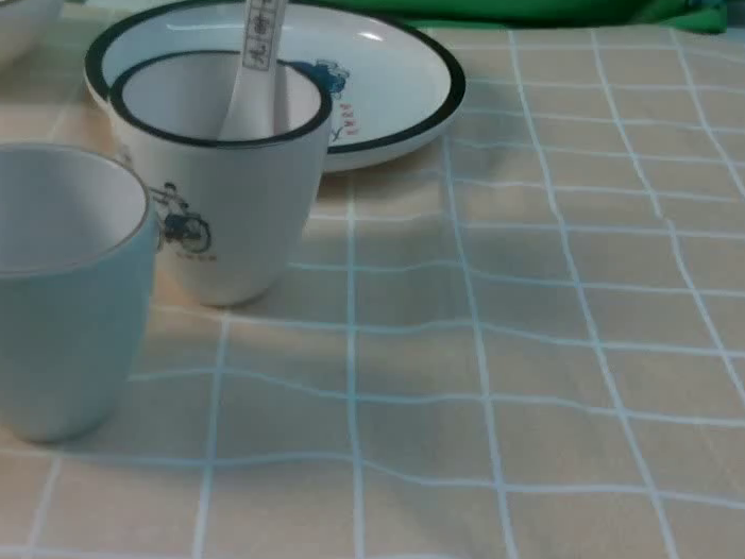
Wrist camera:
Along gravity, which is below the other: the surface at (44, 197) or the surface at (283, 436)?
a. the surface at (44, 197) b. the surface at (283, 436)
b
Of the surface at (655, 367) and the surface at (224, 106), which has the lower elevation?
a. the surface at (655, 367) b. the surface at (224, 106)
a
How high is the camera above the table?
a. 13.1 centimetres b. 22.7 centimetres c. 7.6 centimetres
b
